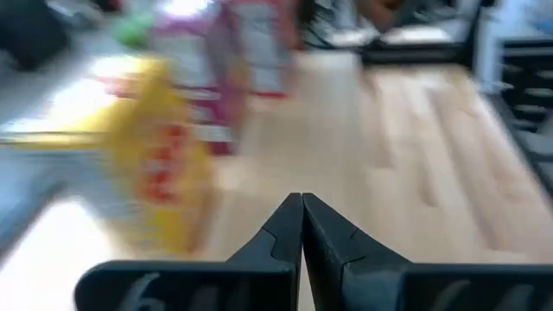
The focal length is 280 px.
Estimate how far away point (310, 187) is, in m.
0.231
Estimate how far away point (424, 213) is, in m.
0.367
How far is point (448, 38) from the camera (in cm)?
65.6
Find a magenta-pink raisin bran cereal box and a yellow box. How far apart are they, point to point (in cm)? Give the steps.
Magenta-pink raisin bran cereal box: at (194, 38), depth: about 18.3 cm
Yellow box: at (110, 130), depth: about 11.2 cm
Difference across the image: about 6.9 cm
Depth difference = 18.3 - 11.2 = 7.1 cm
Distance = sqrt(difference across the image^2 + depth difference^2) = sqrt(6.9^2 + 7.1^2) = 9.9 cm
